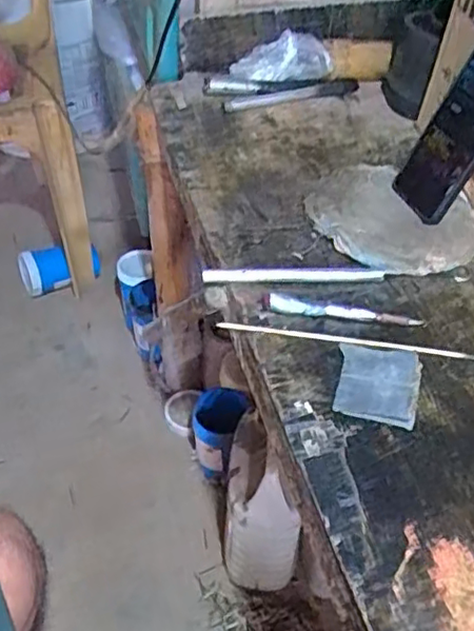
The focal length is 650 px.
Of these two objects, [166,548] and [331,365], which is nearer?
[331,365]

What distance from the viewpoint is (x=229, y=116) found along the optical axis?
78.4 cm

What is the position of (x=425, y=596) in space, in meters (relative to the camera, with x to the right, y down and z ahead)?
(0.113, 0.168, 0.386)

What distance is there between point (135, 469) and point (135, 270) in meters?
0.365

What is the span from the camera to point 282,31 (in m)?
0.855

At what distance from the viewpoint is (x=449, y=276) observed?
0.602 metres

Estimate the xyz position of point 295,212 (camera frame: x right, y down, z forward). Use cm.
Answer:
(5.9, -10.3, 65.8)

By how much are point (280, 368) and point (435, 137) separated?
0.294m

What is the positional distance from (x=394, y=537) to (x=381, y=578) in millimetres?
30

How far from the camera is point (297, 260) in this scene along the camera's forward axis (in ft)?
1.999

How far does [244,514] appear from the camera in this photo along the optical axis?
789mm

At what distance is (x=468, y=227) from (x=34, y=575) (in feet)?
1.658

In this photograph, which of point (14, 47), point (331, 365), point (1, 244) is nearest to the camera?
point (331, 365)

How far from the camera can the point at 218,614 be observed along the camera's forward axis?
2.886ft

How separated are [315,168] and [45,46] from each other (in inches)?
27.01

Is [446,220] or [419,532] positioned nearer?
[419,532]

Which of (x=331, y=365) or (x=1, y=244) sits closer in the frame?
(x=331, y=365)

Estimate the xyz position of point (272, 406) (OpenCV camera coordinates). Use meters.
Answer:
(0.027, 0.069, 0.498)

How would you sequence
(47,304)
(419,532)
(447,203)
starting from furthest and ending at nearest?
(47,304) → (447,203) → (419,532)

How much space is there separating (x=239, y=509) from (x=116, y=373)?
46.5 centimetres

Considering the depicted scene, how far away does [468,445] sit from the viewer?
0.469 m

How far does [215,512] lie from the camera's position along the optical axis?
100.1 cm

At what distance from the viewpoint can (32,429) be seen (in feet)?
3.580
